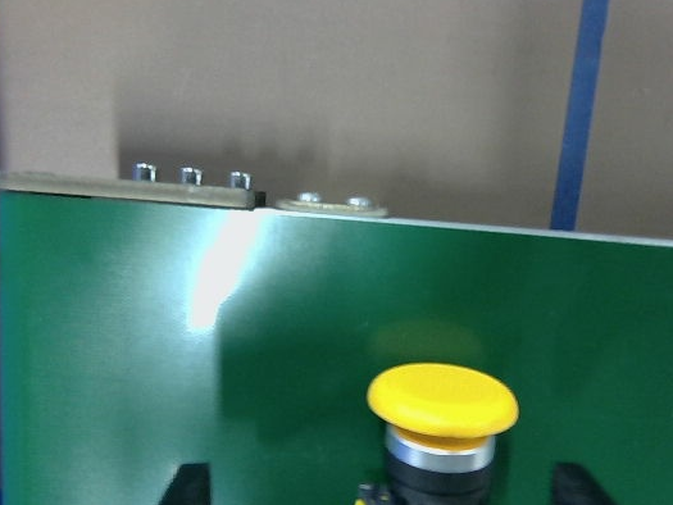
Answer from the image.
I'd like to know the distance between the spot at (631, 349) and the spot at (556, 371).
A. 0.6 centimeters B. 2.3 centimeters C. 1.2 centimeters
B
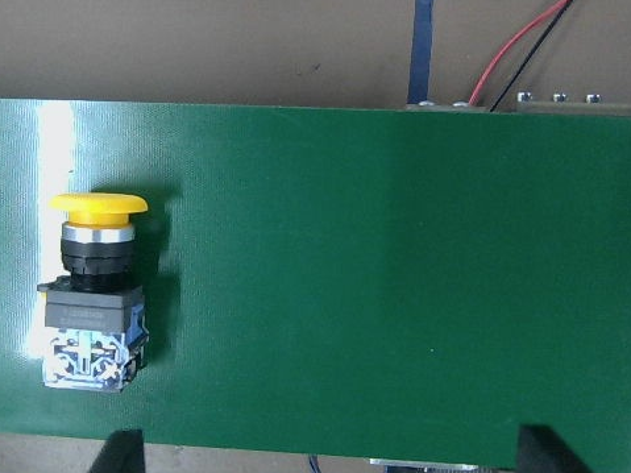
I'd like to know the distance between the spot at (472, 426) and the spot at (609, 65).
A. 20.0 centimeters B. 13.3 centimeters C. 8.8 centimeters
A
